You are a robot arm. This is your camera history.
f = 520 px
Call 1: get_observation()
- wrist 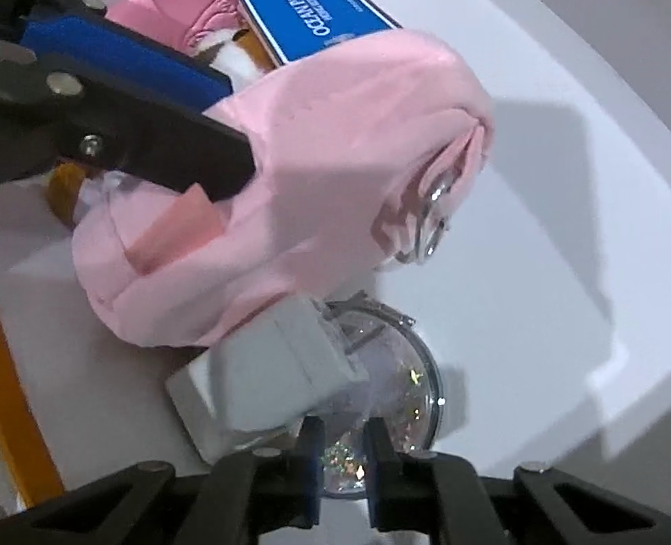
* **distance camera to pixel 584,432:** 19.9 cm
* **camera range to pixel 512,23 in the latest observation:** 23.1 cm
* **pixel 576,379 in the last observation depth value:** 20.4 cm
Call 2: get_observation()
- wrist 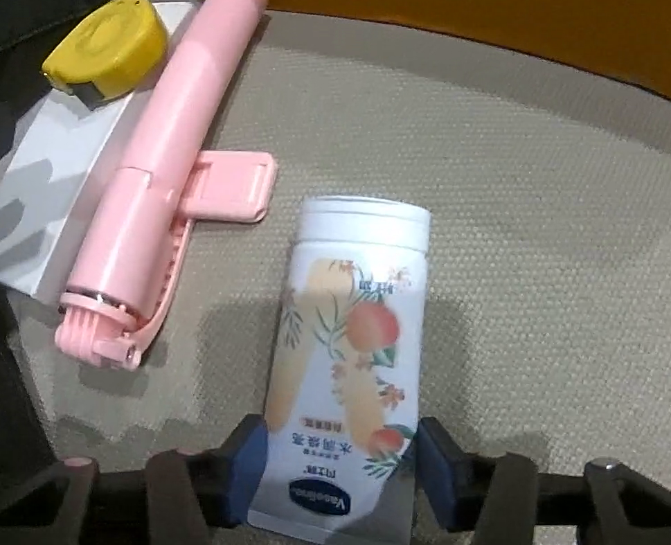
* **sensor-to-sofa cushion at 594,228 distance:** 15.5 cm
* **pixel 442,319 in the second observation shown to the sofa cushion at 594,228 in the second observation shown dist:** 6.0 cm
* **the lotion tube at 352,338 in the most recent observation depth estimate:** 12.6 cm
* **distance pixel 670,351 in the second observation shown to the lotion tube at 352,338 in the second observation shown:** 9.8 cm
